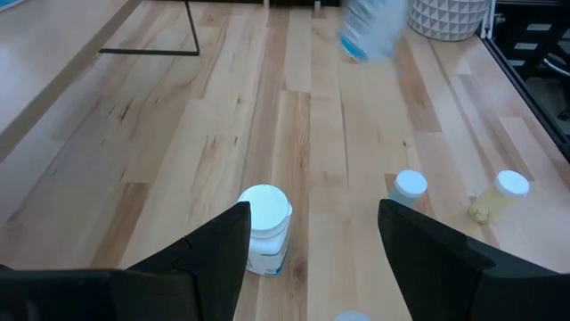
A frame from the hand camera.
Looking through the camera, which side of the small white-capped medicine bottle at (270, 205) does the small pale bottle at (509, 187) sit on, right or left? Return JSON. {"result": "right"}
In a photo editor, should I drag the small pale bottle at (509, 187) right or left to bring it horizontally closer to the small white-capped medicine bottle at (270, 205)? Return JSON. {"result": "left"}
